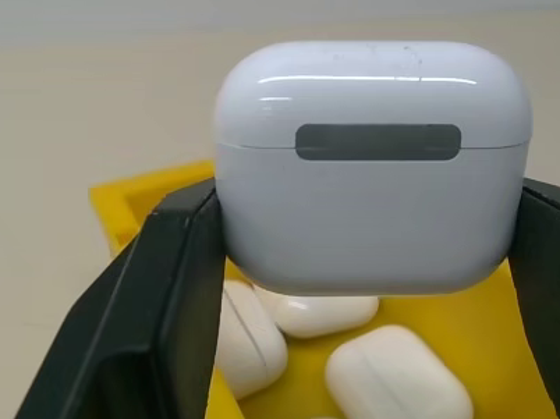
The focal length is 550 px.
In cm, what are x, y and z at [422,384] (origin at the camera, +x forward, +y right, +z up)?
(20.6, 5.3, -6.5)

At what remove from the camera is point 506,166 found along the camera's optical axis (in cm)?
7.9

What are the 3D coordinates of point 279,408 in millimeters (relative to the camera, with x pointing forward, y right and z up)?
(222, 0, -78)

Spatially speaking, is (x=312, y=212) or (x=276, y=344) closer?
(x=312, y=212)

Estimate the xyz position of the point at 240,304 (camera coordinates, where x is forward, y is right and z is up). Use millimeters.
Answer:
(229, -16, -38)

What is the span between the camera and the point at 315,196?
0.083 m

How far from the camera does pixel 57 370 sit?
0.209 ft

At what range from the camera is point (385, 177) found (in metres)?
0.081

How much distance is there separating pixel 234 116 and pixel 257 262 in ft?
0.079

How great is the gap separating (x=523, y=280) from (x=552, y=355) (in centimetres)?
1.4

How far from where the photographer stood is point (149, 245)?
0.076 meters

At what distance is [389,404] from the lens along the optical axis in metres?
0.200

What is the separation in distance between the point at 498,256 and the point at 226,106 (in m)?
0.049

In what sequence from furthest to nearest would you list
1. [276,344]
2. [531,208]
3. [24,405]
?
[276,344] > [531,208] > [24,405]

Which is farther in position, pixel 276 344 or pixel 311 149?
pixel 276 344

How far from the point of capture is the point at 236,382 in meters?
0.210

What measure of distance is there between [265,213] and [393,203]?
20mm

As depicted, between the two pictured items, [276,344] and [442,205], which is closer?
[442,205]

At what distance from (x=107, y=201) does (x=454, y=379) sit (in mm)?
151

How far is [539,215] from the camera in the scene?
8.3 centimetres

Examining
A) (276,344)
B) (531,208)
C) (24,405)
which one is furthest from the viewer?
(276,344)

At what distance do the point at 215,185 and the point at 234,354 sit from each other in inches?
5.27

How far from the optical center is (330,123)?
0.258 ft
